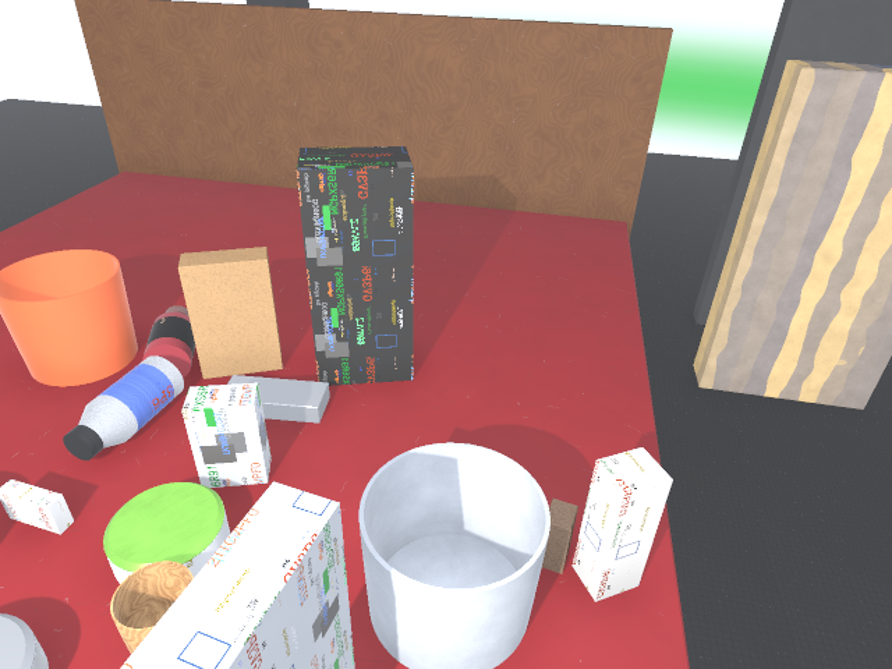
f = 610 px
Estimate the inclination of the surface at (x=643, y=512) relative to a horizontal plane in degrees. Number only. 90
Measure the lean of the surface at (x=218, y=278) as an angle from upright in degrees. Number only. 0
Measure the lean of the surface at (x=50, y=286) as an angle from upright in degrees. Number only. 3
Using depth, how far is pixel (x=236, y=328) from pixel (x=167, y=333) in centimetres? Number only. 7.7
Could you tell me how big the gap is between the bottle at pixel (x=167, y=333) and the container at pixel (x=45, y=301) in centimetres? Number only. 2.0
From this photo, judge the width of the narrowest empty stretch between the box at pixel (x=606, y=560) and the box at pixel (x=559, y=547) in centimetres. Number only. 0.6
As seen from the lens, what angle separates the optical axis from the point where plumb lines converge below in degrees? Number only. 57
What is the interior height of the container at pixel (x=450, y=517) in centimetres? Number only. 9.4
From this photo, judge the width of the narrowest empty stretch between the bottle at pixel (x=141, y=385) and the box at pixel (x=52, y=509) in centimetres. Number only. 5.2
